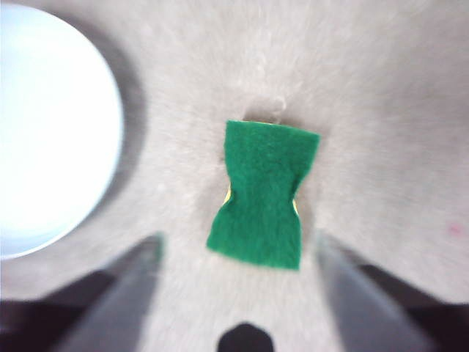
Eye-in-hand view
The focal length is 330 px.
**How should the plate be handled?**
Gently, by its rim

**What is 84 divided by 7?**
12

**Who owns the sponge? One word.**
Unknown

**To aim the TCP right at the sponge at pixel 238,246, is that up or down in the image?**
Down

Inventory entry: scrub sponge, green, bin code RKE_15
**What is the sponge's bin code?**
RKE_15

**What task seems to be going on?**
The gripper seems to be reaching for a green sponge, perhaps to clean a plate.

